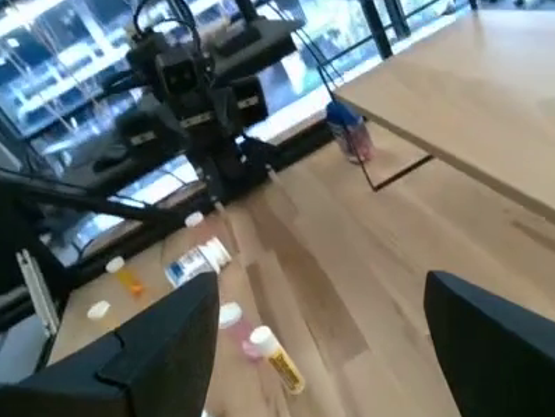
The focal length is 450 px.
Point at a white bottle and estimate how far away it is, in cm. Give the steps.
Location: (207, 258)
Opposite edges: (168, 279), (225, 250)
Span in the image = √((225 - 168)² + (279 - 250)²) = 64 px
Physical span ≈ 8.3 cm
Depth = focal length × physical span / span in the image = 450 × 8.3 / 64 = 58.4 cm
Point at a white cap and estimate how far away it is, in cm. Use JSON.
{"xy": [263, 337], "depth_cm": 36.3}
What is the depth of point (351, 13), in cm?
346.1
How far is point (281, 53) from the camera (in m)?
1.132
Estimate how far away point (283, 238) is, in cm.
60.4
